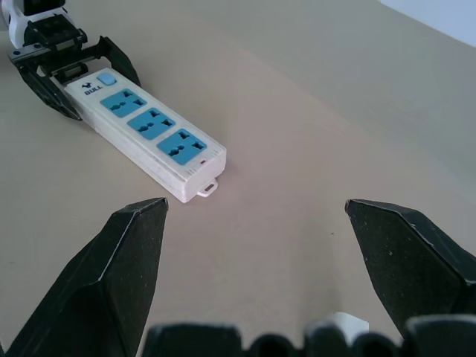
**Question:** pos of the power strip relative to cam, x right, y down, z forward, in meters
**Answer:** (-0.060, -0.028, 0.265)

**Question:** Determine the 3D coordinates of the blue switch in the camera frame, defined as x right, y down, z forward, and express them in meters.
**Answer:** (-0.132, -0.103, 0.305)

